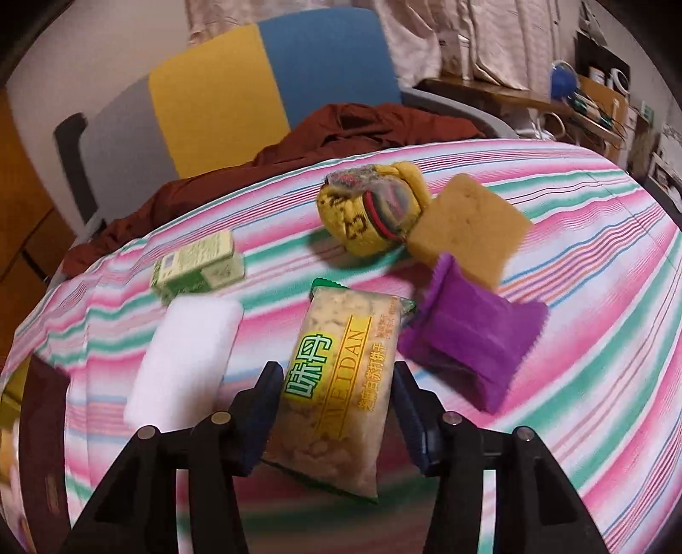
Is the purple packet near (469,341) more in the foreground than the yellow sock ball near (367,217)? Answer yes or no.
yes
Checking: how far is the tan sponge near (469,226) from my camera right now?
approx. 13.2 cm
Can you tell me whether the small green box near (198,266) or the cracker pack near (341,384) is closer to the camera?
the cracker pack
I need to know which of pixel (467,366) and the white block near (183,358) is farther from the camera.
the white block near (183,358)
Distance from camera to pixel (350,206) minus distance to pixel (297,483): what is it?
approx. 4.8 cm
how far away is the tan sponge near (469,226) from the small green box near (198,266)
approx. 17.6 cm
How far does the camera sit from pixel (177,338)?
approx. 13.7 cm
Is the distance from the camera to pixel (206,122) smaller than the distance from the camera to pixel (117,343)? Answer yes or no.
no
